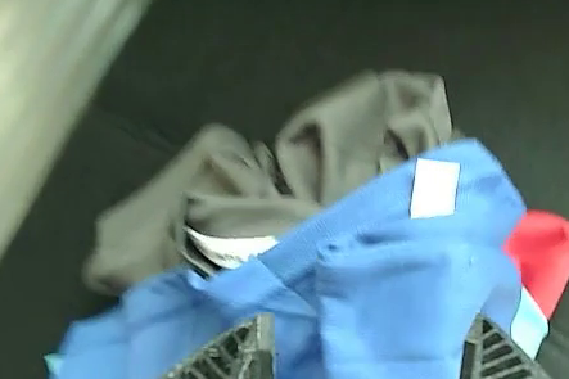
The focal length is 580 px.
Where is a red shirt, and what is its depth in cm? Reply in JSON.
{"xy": [545, 255], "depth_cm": 30.6}
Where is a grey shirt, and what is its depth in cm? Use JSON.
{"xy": [310, 157], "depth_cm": 36.4}
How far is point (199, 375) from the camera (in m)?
0.109
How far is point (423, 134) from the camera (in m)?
0.340
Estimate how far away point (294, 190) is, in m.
0.355
